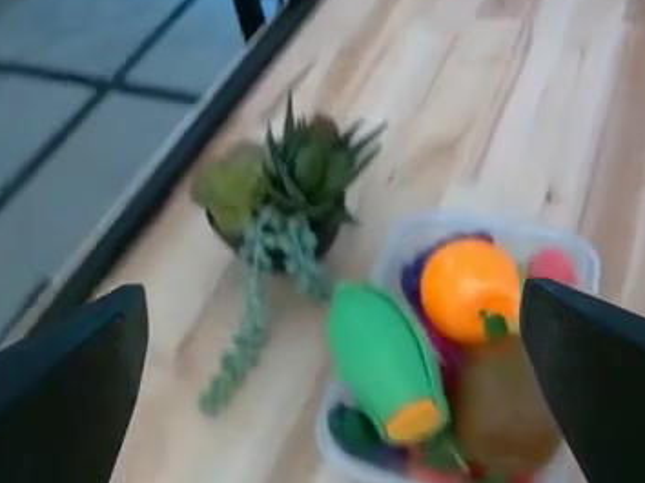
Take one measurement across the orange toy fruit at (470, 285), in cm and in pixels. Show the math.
Actual span ≈ 5.3 cm
Edge pixels: (470, 241), (470, 343)
Span in pixels = 343 - 241 = 102 px
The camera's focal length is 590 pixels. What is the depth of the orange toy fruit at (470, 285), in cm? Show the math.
Depth = focal length · actual span / span in pixels = 590 · 5.3 / 102 = 30.7 cm
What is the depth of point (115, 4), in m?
2.765
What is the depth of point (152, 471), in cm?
36.9
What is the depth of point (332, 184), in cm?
37.4
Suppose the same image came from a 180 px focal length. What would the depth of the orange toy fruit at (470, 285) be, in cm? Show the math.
Depth = focal length · actual span / span in pixels = 180 · 5.3 / 102 = 9.4 cm
